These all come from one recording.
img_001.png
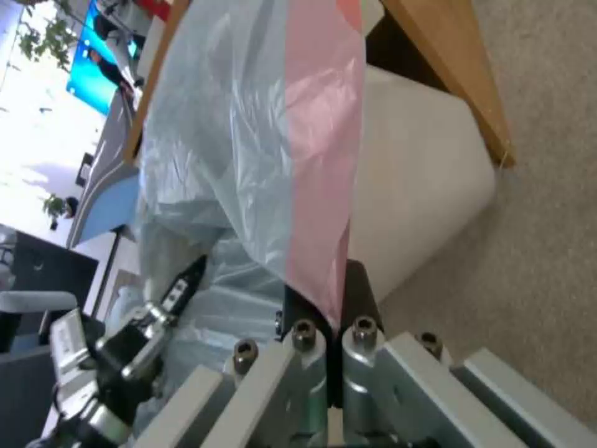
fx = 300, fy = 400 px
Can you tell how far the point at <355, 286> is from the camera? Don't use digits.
twelve centimetres
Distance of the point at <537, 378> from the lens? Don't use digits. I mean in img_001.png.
thirty-four centimetres
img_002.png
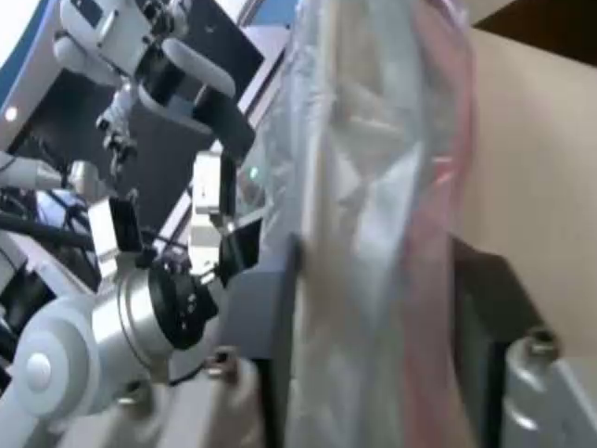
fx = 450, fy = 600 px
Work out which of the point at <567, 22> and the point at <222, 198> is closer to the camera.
the point at <222, 198>
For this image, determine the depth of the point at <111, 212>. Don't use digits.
thirty-nine centimetres
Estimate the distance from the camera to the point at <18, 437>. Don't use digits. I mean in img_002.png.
thirty-six centimetres
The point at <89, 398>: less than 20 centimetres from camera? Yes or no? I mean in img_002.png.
no
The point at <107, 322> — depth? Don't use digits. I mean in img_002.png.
thirty-five centimetres
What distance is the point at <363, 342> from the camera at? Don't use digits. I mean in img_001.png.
nine centimetres
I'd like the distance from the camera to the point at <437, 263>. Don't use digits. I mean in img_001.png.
fifty centimetres
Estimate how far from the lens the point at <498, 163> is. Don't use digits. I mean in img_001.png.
forty-five centimetres
